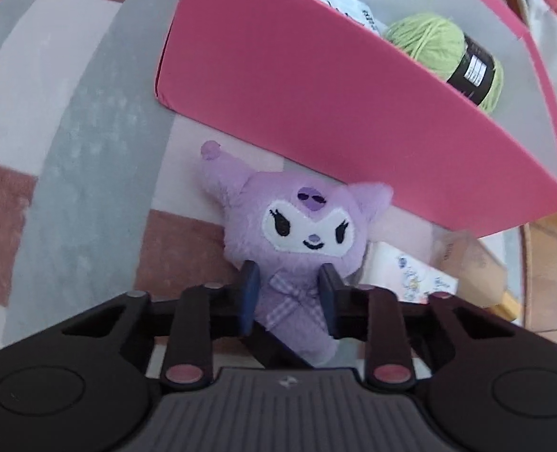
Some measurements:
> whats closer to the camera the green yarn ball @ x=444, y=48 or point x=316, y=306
point x=316, y=306
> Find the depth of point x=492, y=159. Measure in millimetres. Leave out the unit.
167
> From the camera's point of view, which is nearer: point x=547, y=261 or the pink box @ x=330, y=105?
pink box @ x=330, y=105
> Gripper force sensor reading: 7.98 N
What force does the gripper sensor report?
7.98 N
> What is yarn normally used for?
Yarn is normally used for knitting, crocheting or weaving.
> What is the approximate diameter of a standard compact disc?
About 12 centimetres
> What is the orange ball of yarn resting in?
The ball of yarn is green rather than orange, and it is resting in a box.
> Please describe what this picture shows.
A black gripper is positioned near a purple plush toy on a striped or checked surface, beside a pink box containing a ball of green yarn and another item.
